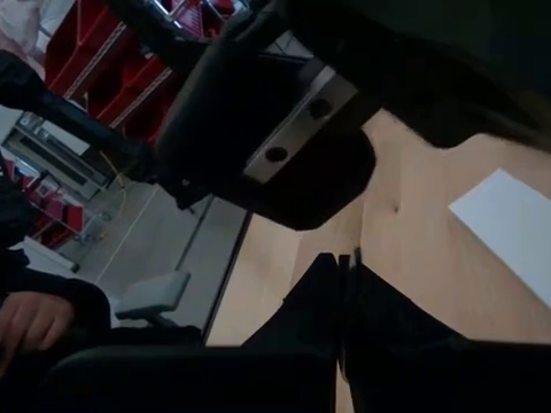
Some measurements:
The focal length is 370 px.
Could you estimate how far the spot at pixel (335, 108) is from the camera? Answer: 10.7 cm
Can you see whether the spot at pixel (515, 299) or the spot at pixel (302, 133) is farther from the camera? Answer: The spot at pixel (515, 299)
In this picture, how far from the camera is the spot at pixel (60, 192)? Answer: 379.2 cm
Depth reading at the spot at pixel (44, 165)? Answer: 373.4 cm
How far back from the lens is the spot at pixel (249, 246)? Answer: 50.0 cm
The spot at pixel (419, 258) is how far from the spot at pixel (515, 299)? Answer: 8.4 cm
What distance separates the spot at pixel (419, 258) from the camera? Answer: 29.9 cm
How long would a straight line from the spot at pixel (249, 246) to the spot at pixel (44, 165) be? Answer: 394.6 cm
